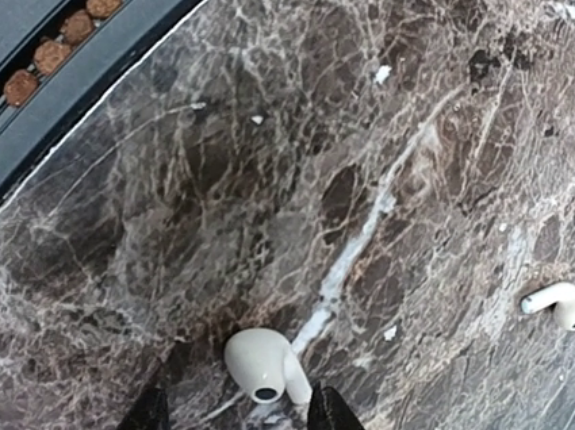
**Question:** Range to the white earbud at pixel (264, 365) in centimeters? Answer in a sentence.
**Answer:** In camera coordinates, the white earbud at pixel (264, 365) has a depth of 10 cm.

